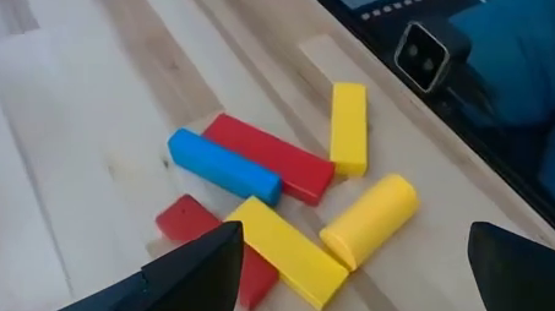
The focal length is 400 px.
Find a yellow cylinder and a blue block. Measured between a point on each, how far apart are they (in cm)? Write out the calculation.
Yellow cylinder: at (363, 227), depth ~ 22.5 cm
Blue block: at (240, 176), depth ~ 24.1 cm
Offset in the image plane ~ 7.8 cm
Depth offset = 24.1 - 22.5 = 1.6 cm
Straight-line distance = sqrt(offset in the image plane**2 + depth offset**2) = sqrt(7.8**2 + 1.6**2) = 8.0 cm
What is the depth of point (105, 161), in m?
0.260
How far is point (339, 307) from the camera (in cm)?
22.5
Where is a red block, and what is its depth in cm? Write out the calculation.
Pixel: (306, 172)
Edges: (206, 129), (327, 186)
Apparent size = sqrt((327 - 206)**2 + (186 - 129)**2) = 134 px
Physical size ~ 9.0 cm
Distance = focal length * physical size / apparent size = 400 * 9.0 / 134 = 26.9 cm
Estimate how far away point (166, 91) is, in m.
0.300
